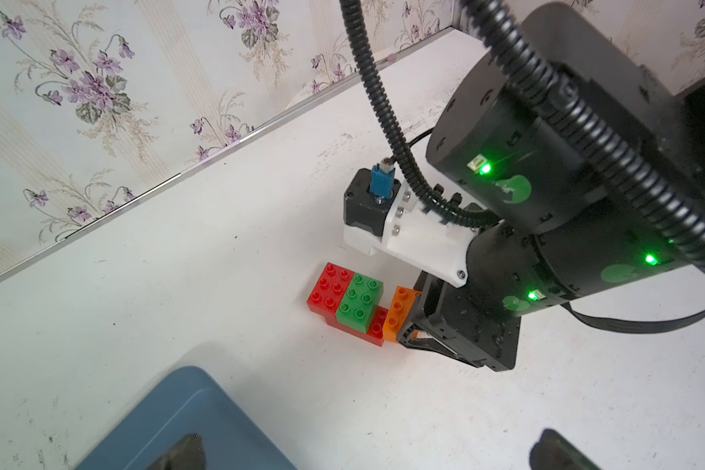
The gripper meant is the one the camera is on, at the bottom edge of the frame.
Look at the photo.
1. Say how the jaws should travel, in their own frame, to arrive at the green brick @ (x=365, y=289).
left 0.6 cm, down 8.8 cm, forward 22.2 cm
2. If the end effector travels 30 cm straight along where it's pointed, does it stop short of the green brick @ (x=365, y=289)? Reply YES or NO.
NO
